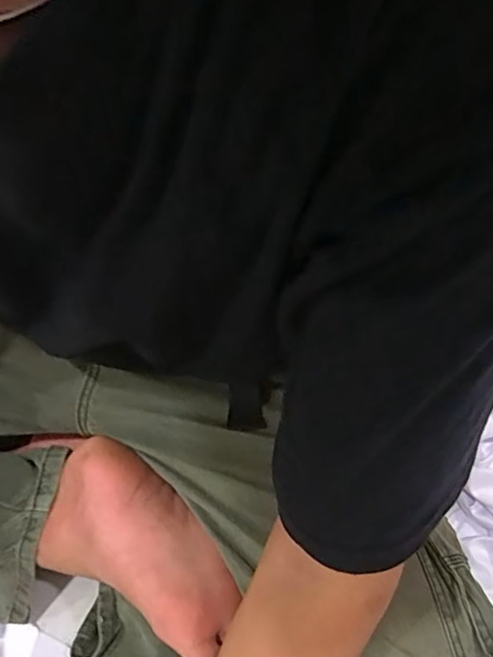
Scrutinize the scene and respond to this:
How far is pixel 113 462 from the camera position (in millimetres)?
437

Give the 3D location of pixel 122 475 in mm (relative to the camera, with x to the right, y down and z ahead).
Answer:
(-92, 118, 430)

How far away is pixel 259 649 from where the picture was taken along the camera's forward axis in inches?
10.96

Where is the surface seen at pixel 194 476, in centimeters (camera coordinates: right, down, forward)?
(-3.8, 11.8, 42.0)

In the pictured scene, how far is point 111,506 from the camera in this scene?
41.2 centimetres

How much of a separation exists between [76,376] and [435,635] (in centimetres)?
34.1

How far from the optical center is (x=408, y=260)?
21.0cm

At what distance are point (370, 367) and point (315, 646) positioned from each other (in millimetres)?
152

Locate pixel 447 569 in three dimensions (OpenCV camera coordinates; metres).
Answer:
(0.136, 0.165, 0.331)

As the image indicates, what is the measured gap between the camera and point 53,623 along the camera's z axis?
0.482m

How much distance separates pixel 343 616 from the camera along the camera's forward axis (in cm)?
25.5

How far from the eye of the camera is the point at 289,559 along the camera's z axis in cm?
28.4

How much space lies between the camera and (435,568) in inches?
13.12

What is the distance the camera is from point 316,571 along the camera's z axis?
0.264m
